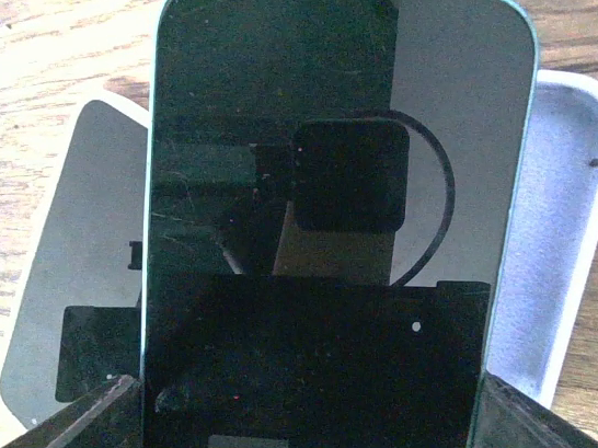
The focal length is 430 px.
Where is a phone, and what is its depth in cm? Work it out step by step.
Position in the image: (337, 131)
Opposite edges: (145, 237), (502, 253)
Size in the image = sqrt((502 - 145)^2 + (253 - 237)^2) = 357 px
True size: about 6.9 cm
Distance from the camera = focal length * true size / size in the image = 430 * 6.9 / 357 = 8.3 cm
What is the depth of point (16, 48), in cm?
18.3
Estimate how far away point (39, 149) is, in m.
0.18
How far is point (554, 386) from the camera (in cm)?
10.6
